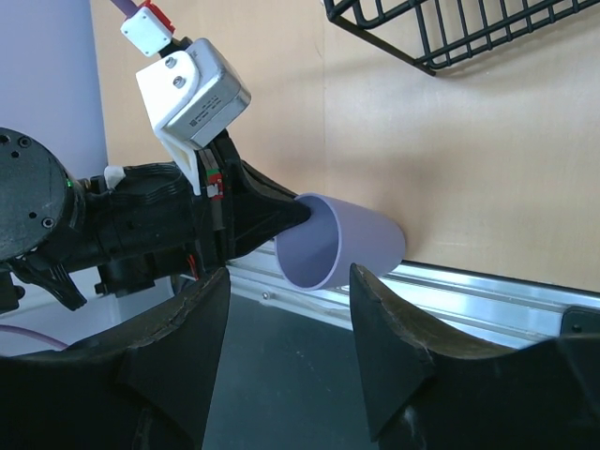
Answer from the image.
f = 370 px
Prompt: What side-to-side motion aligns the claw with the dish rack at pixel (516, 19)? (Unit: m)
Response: Right: 0.150 meters

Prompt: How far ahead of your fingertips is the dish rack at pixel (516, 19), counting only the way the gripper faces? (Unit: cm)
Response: Approx. 18.3 centimeters

